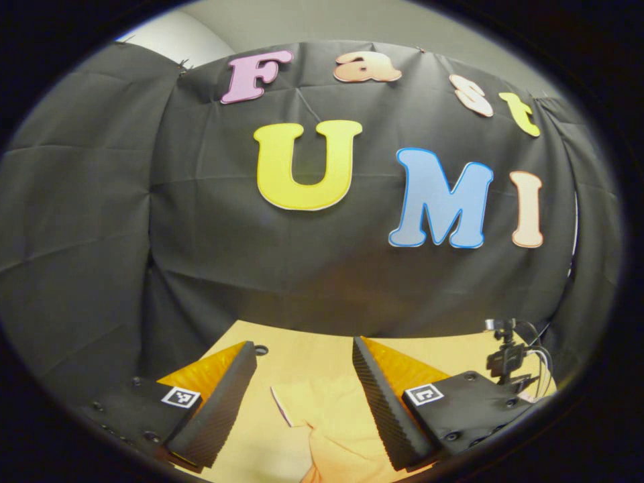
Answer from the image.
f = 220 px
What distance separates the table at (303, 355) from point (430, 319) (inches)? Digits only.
19

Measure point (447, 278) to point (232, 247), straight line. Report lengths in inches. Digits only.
30

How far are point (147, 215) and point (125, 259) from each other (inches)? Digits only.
10

